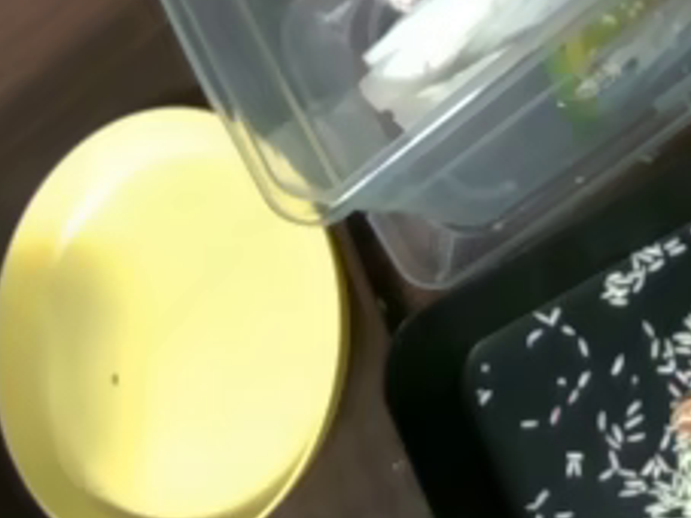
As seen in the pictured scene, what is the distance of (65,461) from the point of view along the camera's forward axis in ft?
1.496

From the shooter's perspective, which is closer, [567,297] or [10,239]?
[567,297]

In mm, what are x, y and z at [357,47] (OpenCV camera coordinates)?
(6, -78, 378)

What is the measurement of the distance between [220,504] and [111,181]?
150 mm

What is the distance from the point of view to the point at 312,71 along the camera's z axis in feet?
1.175

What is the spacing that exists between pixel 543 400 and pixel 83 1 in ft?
0.977

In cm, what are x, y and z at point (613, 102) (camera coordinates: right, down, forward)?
(8.8, -5.1, 31.8)

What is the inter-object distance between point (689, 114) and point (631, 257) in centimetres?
5.1

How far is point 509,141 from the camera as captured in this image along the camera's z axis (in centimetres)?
31.6

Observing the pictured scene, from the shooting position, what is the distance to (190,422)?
1.390 feet

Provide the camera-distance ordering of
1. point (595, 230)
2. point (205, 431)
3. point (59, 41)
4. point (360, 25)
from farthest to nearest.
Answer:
point (59, 41) > point (205, 431) > point (360, 25) > point (595, 230)

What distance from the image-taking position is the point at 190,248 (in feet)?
1.424

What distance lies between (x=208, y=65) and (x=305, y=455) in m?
0.149

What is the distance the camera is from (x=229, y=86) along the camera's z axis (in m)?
0.309

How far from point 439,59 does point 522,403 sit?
0.124 metres

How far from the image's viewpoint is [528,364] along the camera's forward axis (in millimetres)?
344

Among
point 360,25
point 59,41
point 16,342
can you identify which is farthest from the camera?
point 59,41

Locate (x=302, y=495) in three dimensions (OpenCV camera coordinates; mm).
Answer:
(-15, 93, 390)

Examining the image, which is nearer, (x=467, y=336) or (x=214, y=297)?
(x=467, y=336)

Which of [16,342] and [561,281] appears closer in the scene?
[561,281]

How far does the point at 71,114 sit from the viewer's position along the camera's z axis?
0.489 m

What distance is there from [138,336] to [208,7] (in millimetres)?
170

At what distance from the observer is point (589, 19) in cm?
27.2
